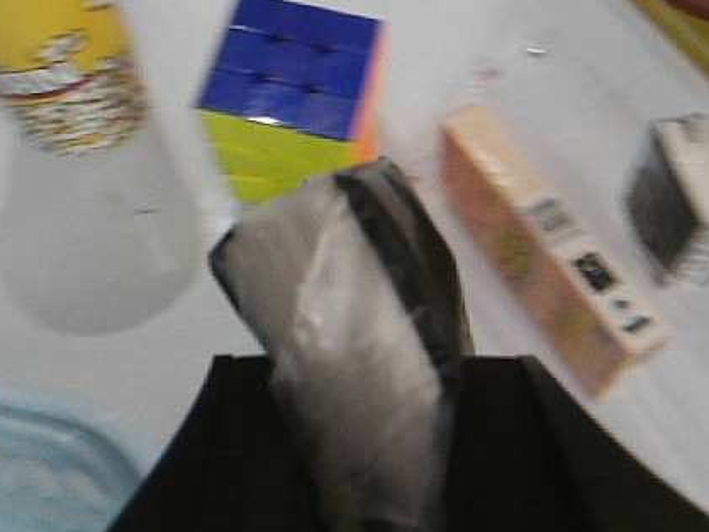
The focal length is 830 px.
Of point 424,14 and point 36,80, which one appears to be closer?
point 36,80

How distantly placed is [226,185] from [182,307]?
3.35 inches

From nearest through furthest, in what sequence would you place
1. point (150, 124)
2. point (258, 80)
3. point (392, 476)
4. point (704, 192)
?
point (392, 476)
point (704, 192)
point (258, 80)
point (150, 124)

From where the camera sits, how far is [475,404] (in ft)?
0.333

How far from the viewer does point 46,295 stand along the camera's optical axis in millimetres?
500

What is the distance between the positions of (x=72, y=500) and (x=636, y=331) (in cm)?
25.7

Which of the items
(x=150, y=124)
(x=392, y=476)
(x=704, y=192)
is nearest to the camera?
(x=392, y=476)

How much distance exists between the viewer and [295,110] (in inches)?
17.41

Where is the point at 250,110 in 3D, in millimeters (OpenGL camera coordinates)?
(-56, 83, -443)

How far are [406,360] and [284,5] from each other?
1.349ft

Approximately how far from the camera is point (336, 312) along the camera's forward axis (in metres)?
0.097

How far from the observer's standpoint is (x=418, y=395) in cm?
9.6

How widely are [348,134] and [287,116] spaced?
0.035 meters

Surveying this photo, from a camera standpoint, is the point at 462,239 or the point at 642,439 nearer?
the point at 642,439

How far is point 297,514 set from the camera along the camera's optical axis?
0.296ft

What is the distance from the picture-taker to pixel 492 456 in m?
0.092

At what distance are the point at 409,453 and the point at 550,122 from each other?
1.560 feet

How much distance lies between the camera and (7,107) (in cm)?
48.9

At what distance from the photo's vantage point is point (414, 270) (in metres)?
0.099

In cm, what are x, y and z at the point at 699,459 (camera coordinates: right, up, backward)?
(18.4, -10.3, -45.9)

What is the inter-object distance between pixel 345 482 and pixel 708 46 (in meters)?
0.338

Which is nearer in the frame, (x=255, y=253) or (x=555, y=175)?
(x=255, y=253)

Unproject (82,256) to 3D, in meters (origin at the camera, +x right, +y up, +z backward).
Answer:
(-0.165, 0.006, -0.510)
